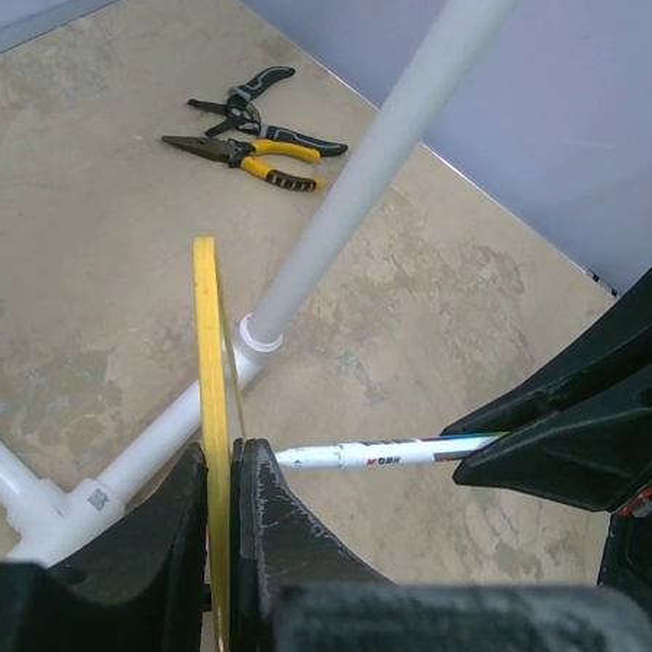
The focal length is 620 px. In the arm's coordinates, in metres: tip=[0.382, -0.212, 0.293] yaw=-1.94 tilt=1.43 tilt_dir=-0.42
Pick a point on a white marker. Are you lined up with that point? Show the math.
White marker: pixel (420, 451)
Spot straight below the gripper: (97, 632)
Error right in the picture: about 0.098 m
Error up in the picture: about 0.042 m
Picture right, in the arm's axes = (cos(yaw), sin(yaw)) = (cos(-1.94), sin(-1.94)) = (-0.361, -0.933)
Picture up, in the arm's axes = (-sin(yaw), cos(yaw)) = (0.933, -0.361)
Move = error right * picture right + error up * picture up = 0.098 * (-0.361, -0.933) + 0.042 * (0.933, -0.361) = (0.004, -0.107) m
Goal = tip + move = (0.382, -0.212) + (0.004, -0.107) = (0.386, -0.319) m
Length of the move = sqrt(0.004^2 + (-0.107)^2) = 0.107 m
Lined up (within 0.02 m)? 0.107 >= 0.02, so no
